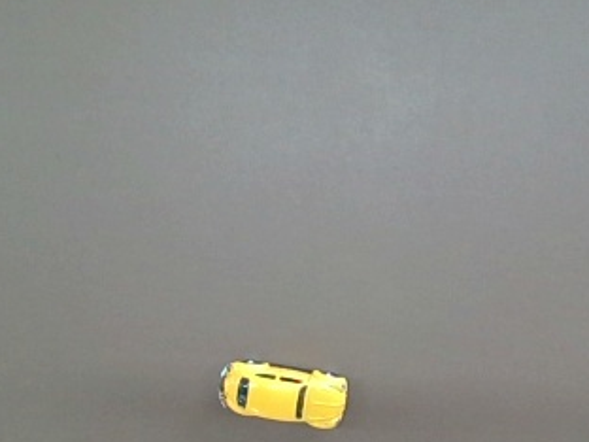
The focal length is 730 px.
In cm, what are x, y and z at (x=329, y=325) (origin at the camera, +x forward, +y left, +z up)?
(63.6, -3.1, -9.2)

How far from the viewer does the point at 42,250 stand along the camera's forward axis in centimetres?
65.6

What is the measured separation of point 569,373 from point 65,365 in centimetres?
44.8

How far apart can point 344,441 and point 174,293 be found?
199mm

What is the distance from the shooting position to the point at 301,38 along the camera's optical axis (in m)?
0.637

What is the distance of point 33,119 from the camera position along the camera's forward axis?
65.6 cm

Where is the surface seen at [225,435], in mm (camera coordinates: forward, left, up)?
(644, 62, -192)

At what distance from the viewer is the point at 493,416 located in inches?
24.60

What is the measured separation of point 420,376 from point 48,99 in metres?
0.400

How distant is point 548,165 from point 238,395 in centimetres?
32.8

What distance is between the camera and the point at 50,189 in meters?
0.655

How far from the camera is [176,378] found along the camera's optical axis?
648 millimetres

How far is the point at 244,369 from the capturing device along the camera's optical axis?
62.3cm

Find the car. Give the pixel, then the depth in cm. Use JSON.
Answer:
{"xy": [284, 397], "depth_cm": 60.3}

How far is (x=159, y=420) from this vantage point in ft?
2.129
